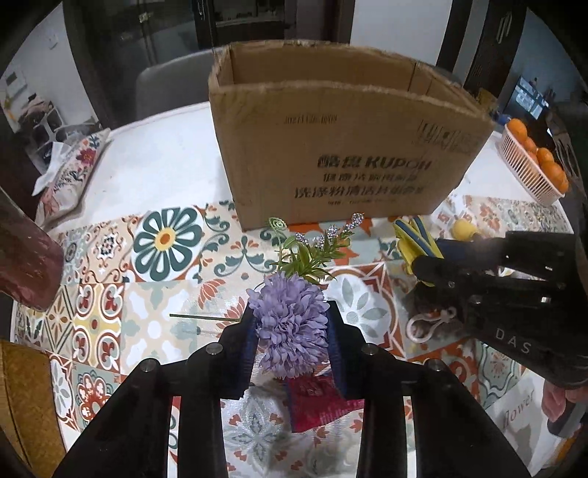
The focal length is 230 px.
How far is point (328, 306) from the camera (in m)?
0.111
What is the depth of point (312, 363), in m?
0.100
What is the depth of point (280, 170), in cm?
15.6
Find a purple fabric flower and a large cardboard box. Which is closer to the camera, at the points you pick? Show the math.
Purple fabric flower: at (289, 307), depth ≈ 9.9 cm
Large cardboard box: at (327, 131), depth ≈ 12.8 cm
Depths: 9.9 < 12.8
Answer: purple fabric flower
